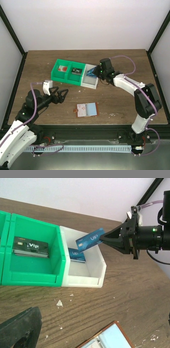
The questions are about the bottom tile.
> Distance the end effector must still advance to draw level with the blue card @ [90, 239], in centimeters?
The blue card @ [90, 239] is 30.0 centimeters ahead.
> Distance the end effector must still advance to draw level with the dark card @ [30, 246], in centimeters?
The dark card @ [30, 246] is 30.1 centimeters ahead.
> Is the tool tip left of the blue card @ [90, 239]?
No.
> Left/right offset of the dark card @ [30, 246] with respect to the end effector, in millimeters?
Best guess: 209 millimeters to the left.
